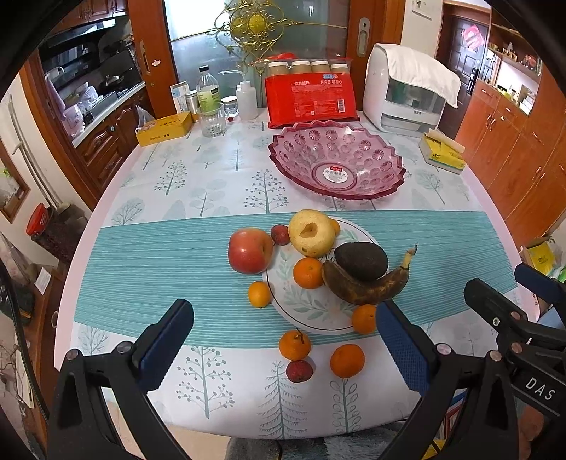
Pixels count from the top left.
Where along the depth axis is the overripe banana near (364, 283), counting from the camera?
282 mm

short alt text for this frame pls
Robot gripper over a tabletop

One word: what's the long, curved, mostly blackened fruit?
Banana

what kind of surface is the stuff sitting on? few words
table with a tree-patterned cover

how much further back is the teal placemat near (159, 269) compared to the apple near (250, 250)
44 mm

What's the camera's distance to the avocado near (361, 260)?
290 mm

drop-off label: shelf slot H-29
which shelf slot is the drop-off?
The drop-off is shelf slot H-29.

